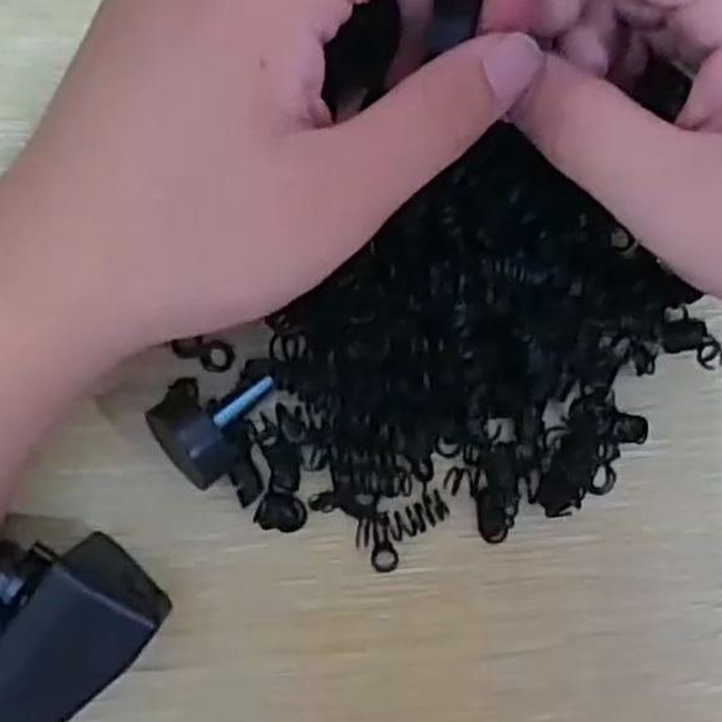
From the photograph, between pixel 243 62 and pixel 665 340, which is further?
pixel 665 340

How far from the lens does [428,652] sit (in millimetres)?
247

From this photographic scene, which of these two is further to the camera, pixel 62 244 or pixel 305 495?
pixel 305 495

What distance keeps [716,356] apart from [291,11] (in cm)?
15.7

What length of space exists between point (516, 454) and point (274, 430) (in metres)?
0.067

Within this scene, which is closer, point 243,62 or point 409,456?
point 243,62

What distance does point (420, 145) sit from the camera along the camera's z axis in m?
0.191

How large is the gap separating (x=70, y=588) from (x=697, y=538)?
167 mm

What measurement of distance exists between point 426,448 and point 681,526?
7.7 cm

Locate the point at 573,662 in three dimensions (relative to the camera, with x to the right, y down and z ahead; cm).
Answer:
(5.9, 8.3, 24.8)

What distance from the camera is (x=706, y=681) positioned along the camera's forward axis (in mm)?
251

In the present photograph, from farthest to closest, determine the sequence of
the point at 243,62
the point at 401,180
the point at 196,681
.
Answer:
1. the point at 196,681
2. the point at 401,180
3. the point at 243,62

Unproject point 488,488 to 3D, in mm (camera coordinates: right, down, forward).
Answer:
(35, 35, 247)

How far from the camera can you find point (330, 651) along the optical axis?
0.806ft

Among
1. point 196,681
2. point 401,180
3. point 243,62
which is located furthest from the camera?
point 196,681

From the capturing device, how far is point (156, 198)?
0.589 ft

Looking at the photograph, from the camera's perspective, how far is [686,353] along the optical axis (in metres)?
0.254

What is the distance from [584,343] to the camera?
244mm

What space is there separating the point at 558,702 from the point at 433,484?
2.73 inches

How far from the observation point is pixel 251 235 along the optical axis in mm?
189

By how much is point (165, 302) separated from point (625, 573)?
0.486 ft

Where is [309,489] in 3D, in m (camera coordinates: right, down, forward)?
(-0.014, 0.035, 0.246)

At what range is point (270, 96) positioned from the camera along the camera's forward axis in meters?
0.177
